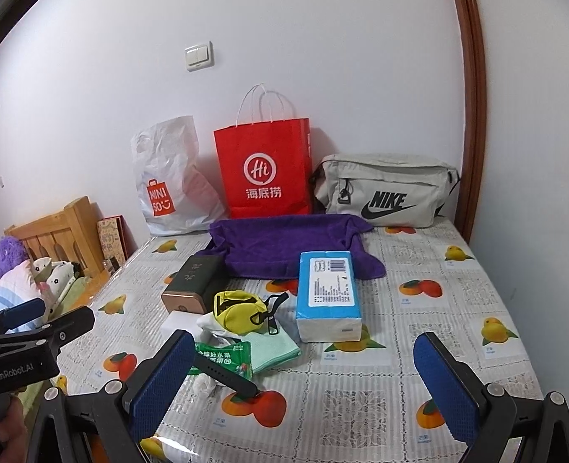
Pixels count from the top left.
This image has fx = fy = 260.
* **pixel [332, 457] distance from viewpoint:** 19.6 cm
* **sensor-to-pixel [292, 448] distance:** 21.2 cm
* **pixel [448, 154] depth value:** 65.4 cm
